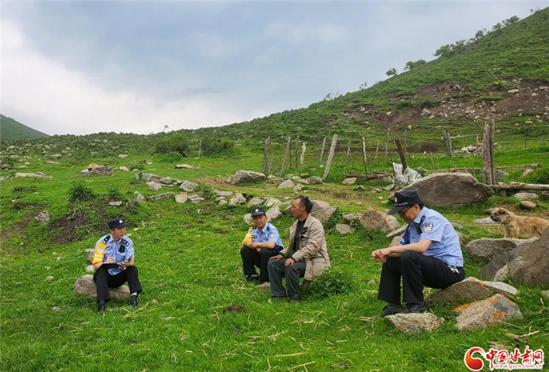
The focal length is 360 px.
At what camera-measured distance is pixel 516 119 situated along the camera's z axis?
118ft

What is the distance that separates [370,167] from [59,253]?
14.2 metres

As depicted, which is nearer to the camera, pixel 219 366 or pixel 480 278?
pixel 219 366

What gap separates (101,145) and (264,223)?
1399 inches

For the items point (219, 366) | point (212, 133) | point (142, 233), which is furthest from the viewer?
point (212, 133)

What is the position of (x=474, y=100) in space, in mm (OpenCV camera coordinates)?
(24116, -10241, 43344)

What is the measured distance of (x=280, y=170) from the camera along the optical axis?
21.9 meters

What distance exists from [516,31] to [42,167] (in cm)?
7925

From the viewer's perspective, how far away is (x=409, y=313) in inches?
178

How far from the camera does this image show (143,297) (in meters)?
6.94

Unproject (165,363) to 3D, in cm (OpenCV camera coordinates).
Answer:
(-130, 211, 428)

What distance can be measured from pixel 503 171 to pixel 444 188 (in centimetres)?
607

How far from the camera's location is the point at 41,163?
2825cm

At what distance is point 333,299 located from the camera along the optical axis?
5.91m

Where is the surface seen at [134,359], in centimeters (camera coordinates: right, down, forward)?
(-172, 213, 442)

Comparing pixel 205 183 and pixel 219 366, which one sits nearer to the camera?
pixel 219 366

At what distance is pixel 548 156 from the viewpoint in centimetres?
1888

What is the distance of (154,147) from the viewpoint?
34.1m

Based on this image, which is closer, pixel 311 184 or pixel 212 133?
pixel 311 184

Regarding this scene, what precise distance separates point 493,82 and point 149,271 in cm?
5139

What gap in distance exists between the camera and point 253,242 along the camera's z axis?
730 cm

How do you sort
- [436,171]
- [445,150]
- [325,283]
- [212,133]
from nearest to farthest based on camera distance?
[325,283] < [436,171] < [445,150] < [212,133]

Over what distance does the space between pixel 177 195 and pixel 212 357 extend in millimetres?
11626
